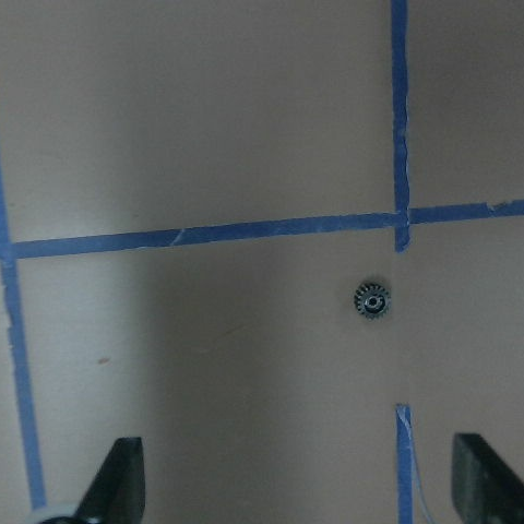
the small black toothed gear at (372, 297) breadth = 23 millimeters
